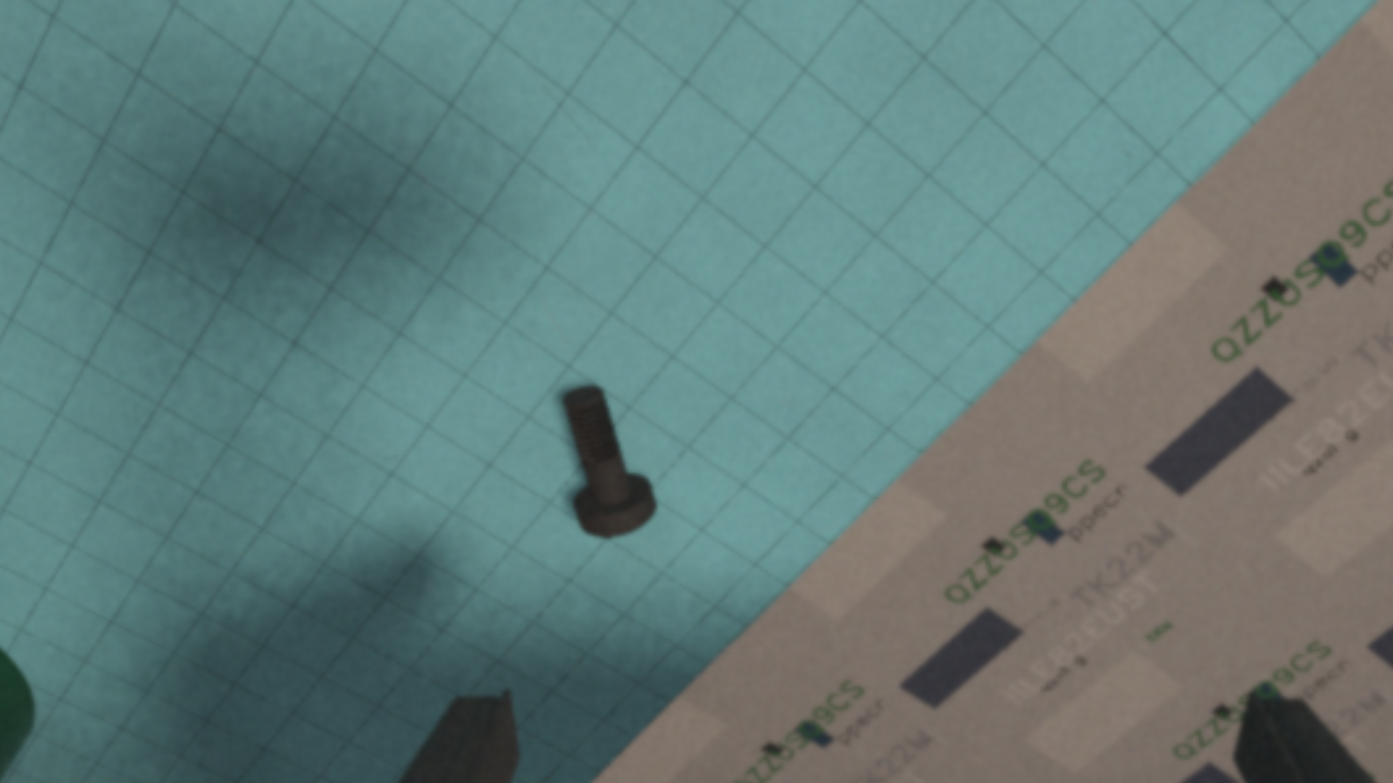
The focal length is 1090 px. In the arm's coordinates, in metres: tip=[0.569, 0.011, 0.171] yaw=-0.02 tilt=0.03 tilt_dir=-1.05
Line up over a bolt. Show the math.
Bolt: at (603, 463)
Going straight down, the gripper lands at: (845, 423)
Error right in the picture ≈ -0.045 m
Error up in the picture ≈ -0.002 m
Picture right, in the arm's axes = (cos(yaw), sin(yaw)) = (cos(-0.02), sin(-0.02)) = (1.000, -0.020)
Picture up, in the arm's axes = (-sin(yaw), cos(yaw)) = (0.020, 1.000)
Move = error right × picture right + error up × picture up = -0.045 × (1.000, -0.020) + (-0.002) × (0.020, 1.000) = (-0.045, -0.001) m
Goal = tip + move = (0.569, 0.011) + (-0.045, -0.001) = (0.524, 0.010) m
Distance to move = √((-0.045)² + (-0.001)²) = 0.045 m
Lined up to begin with (within 0.02 m)? 0.045 ≥ 0.02, so no
